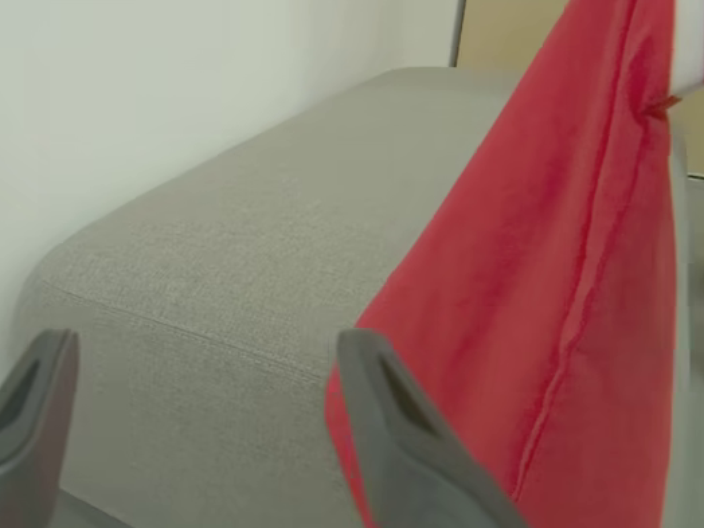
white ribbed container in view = false
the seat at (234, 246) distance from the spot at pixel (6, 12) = 29.2 centimetres
